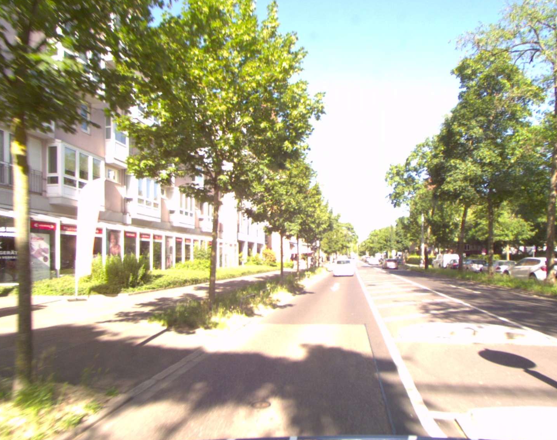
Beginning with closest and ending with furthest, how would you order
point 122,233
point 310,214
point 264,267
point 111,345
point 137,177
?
point 111,345 → point 137,177 → point 122,233 → point 310,214 → point 264,267

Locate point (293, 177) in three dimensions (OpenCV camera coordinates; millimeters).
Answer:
(631, -2065, 17956)

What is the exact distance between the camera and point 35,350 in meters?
5.77

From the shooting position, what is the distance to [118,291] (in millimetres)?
11854

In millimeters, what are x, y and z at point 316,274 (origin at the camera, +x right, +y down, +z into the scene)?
(2651, 4183, 26104)

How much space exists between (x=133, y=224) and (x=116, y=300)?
37.2 ft

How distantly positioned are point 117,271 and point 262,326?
21.7 feet

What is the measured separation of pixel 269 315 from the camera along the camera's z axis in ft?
33.0

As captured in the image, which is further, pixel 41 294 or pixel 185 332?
pixel 41 294

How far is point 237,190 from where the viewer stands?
9897mm

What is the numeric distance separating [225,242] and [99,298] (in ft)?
69.3

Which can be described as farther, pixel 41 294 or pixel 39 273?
pixel 39 273

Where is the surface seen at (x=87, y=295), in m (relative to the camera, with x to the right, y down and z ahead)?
(-6.12, 2.41, 11.20)

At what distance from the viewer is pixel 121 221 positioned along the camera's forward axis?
21.0m

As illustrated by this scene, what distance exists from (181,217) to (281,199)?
13621 mm

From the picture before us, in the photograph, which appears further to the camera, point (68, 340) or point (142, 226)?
point (142, 226)

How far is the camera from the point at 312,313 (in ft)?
33.2

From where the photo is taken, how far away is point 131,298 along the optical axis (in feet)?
39.3

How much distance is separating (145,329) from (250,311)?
10.3ft

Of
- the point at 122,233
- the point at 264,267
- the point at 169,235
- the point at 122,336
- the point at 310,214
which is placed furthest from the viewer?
the point at 264,267

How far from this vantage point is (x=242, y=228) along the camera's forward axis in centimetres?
3901

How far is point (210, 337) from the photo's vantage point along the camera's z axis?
6946 mm

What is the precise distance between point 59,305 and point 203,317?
5557 millimetres
